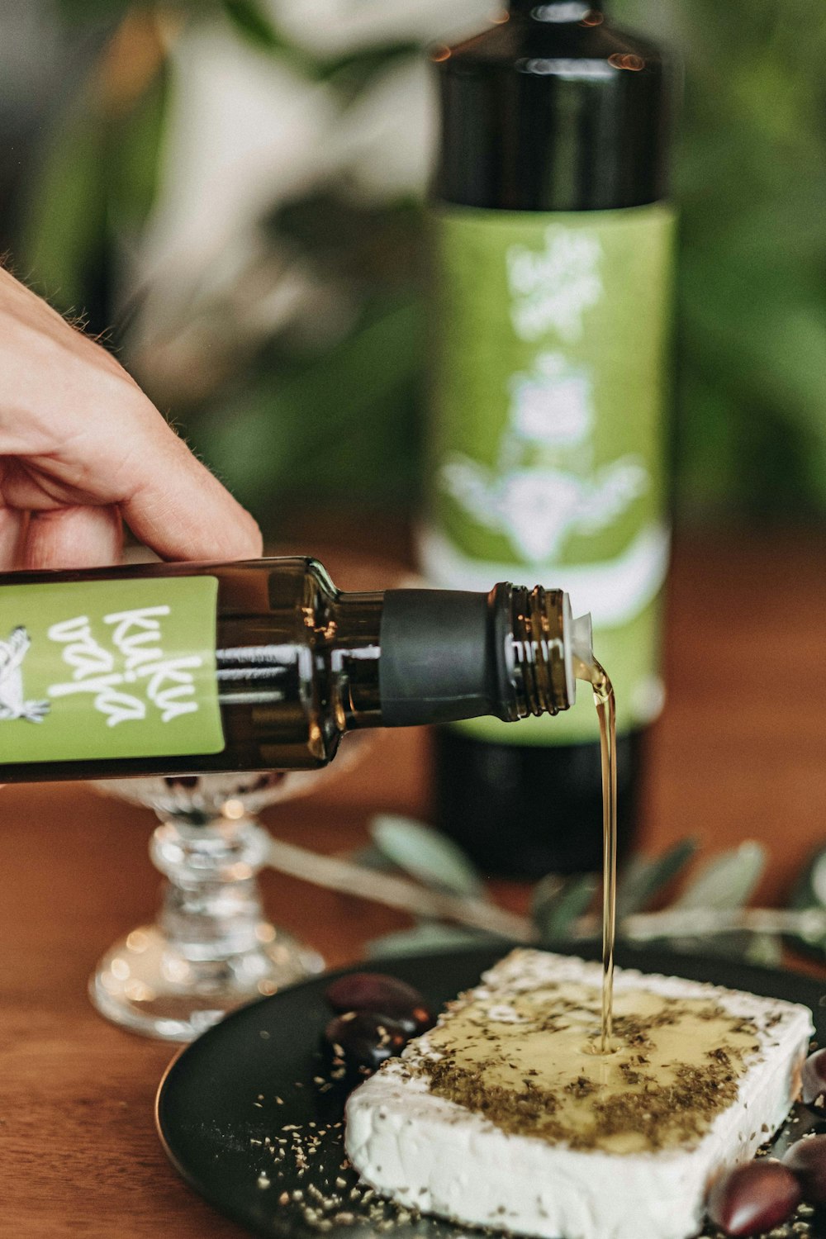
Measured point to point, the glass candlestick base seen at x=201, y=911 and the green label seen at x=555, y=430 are 0.155 m apart.
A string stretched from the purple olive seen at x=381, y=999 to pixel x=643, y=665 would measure 0.153 m.
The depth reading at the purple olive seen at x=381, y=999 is 0.528 m.
